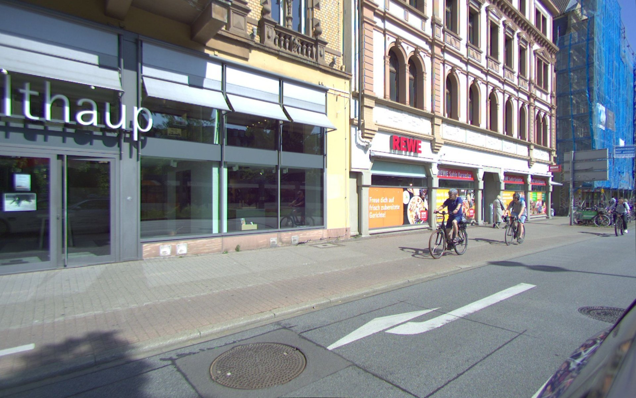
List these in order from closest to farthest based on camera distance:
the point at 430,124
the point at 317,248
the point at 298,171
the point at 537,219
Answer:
the point at 317,248 → the point at 298,171 → the point at 430,124 → the point at 537,219

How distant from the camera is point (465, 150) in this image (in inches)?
660

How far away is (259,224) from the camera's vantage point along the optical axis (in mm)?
11079

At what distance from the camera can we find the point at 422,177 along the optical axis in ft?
50.4

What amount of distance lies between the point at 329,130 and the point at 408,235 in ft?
16.3

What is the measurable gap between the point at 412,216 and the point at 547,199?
17903 millimetres

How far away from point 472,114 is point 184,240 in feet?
54.3

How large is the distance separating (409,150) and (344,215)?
4468 mm

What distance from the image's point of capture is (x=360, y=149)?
38.9 feet

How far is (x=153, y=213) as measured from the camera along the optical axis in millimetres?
11719

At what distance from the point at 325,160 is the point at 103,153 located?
6030 millimetres

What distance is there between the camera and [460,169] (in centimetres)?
1691

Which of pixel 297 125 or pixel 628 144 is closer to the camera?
pixel 297 125

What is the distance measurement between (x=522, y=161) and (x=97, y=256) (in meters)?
23.7

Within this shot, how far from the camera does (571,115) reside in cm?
2887

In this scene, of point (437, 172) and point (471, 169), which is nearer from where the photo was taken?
point (437, 172)

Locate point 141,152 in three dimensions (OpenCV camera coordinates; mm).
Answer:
(-3771, -894, 7195)

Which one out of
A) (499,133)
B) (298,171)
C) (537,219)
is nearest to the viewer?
(298,171)

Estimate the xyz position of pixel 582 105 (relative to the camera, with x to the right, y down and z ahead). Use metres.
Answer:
(26.22, -8.41, 32.07)

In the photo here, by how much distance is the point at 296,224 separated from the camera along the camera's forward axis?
39.6 ft

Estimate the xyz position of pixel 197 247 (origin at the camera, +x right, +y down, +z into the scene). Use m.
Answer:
(-2.82, 1.21, 7.99)

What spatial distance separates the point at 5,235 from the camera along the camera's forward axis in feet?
39.3

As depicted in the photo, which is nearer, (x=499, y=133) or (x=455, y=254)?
(x=455, y=254)
